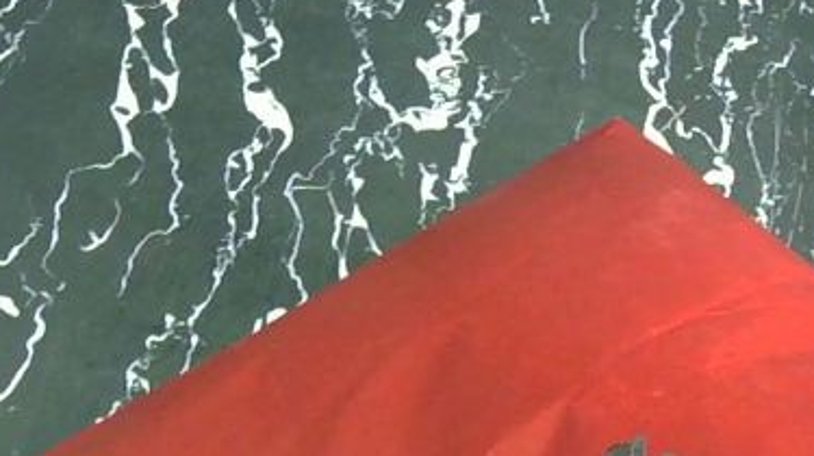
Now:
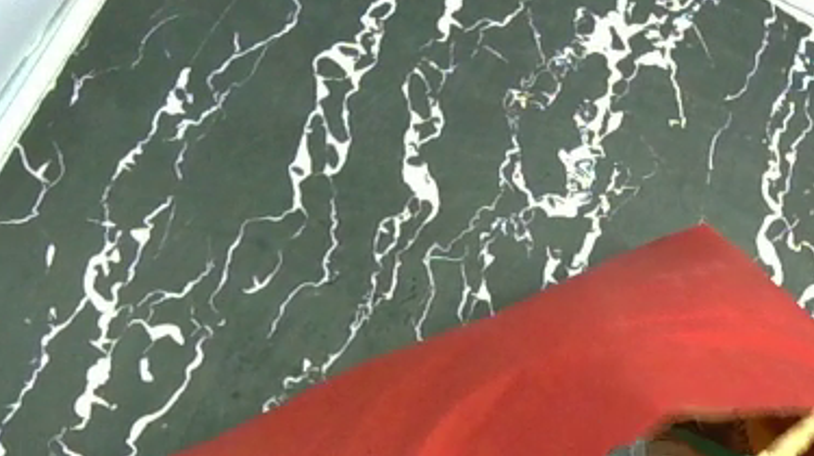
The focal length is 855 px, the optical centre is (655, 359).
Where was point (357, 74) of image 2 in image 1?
[173, 0]
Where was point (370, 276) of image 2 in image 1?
[226, 216]
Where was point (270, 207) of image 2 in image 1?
[96, 153]
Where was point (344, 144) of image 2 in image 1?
[171, 76]
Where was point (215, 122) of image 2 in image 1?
[14, 66]
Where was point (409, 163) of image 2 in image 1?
[250, 90]
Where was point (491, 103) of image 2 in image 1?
[332, 17]
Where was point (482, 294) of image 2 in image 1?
[357, 220]
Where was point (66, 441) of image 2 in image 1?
out of view
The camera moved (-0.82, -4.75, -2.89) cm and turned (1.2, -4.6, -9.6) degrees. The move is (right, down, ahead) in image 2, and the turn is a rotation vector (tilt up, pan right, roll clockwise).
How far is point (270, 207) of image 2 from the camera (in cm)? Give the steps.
Match in image 1: (96, 153)
Lens distortion: too large to triangulate
Depth ≈ 44.1 cm
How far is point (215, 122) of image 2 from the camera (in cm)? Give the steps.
Match in image 1: (14, 66)
Lens distortion: too large to triangulate
Depth ≈ 43.7 cm
